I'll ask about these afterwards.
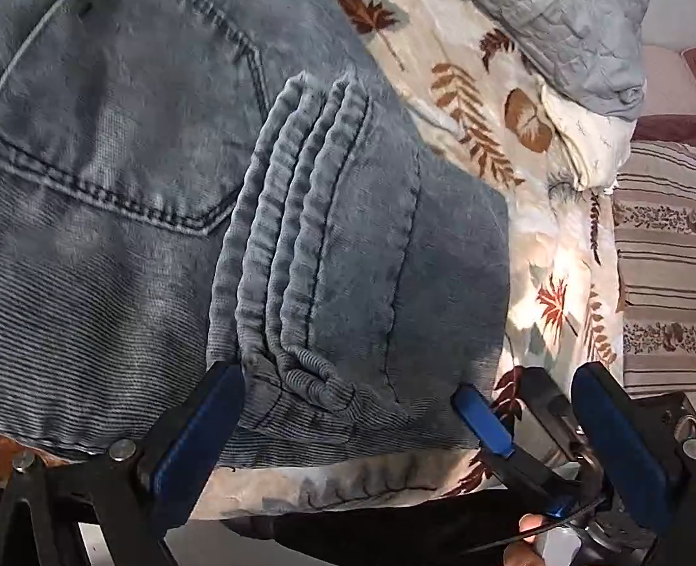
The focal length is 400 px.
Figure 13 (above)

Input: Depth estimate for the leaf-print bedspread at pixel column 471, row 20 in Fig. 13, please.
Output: 42.6 cm
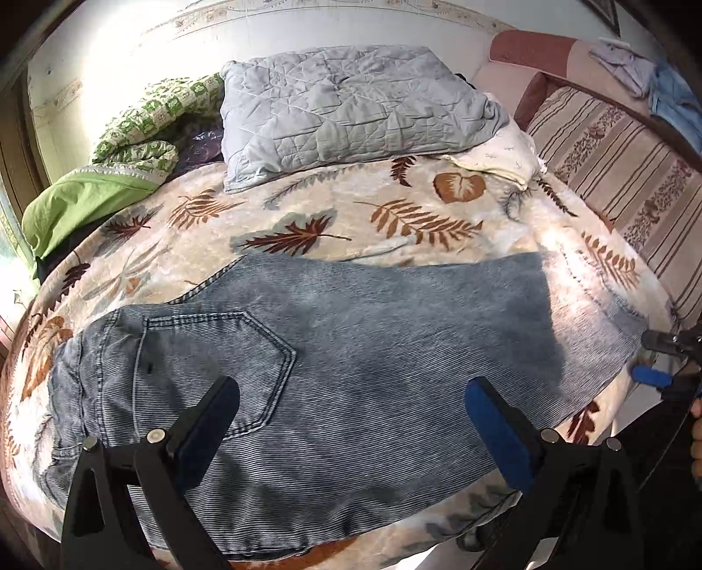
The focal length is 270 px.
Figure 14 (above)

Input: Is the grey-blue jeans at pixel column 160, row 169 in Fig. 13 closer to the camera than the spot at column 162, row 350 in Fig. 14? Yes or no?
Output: yes
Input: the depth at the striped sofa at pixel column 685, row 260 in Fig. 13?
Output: 58.0 cm
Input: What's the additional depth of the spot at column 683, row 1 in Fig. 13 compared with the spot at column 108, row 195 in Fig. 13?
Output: 46.1 cm
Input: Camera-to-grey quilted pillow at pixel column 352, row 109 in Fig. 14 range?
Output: 42.2 cm
